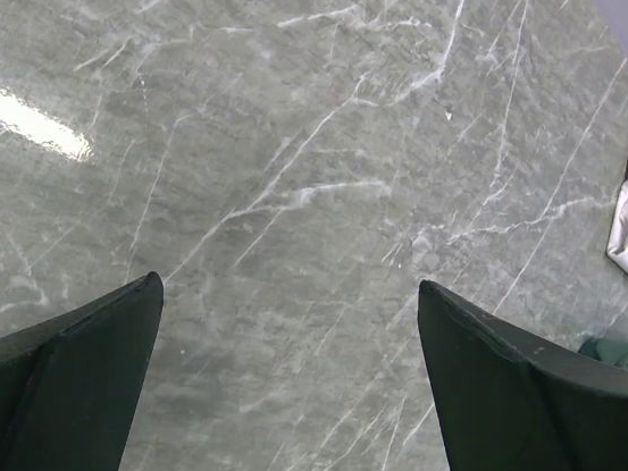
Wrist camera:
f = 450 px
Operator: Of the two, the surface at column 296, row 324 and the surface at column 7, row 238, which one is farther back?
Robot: surface at column 296, row 324
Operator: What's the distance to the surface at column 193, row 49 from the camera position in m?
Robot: 0.300
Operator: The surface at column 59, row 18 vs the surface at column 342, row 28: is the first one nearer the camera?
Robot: Yes.
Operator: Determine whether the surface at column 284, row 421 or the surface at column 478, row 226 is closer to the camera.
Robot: surface at column 284, row 421
